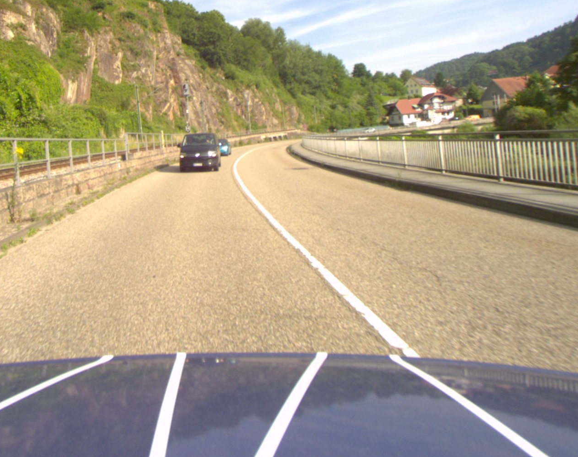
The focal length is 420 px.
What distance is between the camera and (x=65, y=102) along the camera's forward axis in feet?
133

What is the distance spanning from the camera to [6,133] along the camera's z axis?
63.5ft

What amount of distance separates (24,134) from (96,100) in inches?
1261

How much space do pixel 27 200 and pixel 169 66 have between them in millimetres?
68039

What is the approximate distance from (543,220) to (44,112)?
28771 mm

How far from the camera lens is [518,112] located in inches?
2777

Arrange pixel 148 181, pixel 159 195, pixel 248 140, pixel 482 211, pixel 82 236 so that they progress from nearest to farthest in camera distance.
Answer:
1. pixel 82 236
2. pixel 482 211
3. pixel 159 195
4. pixel 148 181
5. pixel 248 140

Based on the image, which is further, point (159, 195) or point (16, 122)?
point (16, 122)

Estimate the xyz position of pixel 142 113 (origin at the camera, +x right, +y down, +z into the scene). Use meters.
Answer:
(-19.25, -14.70, 50.46)

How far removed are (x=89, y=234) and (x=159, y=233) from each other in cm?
134

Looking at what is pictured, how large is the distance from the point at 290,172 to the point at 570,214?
11812 millimetres

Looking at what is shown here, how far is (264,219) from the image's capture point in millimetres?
8763

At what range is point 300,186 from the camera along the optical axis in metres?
14.1

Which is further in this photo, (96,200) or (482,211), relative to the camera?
(96,200)

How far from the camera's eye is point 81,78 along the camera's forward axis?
44641 millimetres

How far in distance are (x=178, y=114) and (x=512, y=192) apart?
6540 centimetres

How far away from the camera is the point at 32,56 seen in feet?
117

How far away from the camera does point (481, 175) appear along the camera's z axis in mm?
11882

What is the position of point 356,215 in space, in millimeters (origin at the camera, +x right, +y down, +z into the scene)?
(1222, -305, 9175)

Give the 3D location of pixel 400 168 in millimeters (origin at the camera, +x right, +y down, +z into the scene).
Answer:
(3794, -2256, 16528)

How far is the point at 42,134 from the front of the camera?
23.8m

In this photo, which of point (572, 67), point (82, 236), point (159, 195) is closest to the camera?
point (82, 236)

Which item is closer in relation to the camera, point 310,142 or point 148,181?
point 148,181
